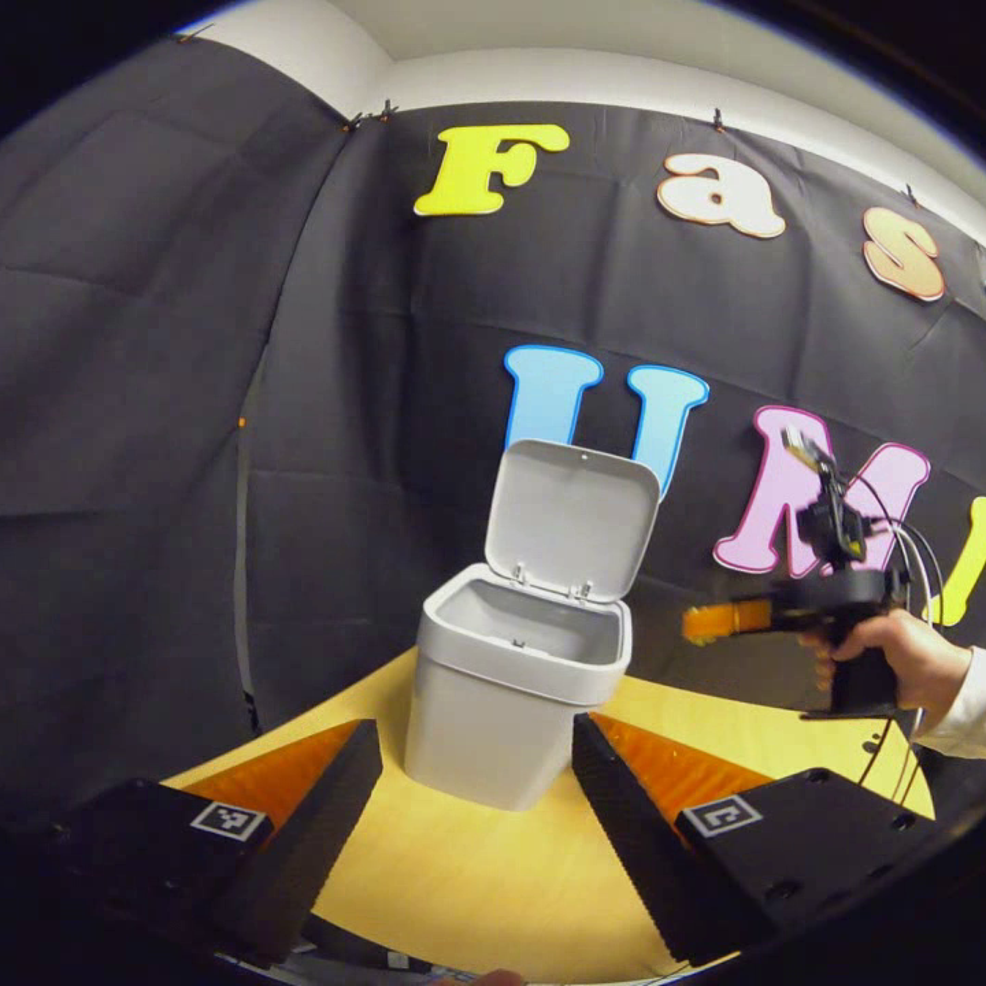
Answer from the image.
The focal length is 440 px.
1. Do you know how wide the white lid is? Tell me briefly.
The white lid: about 0.194 m.
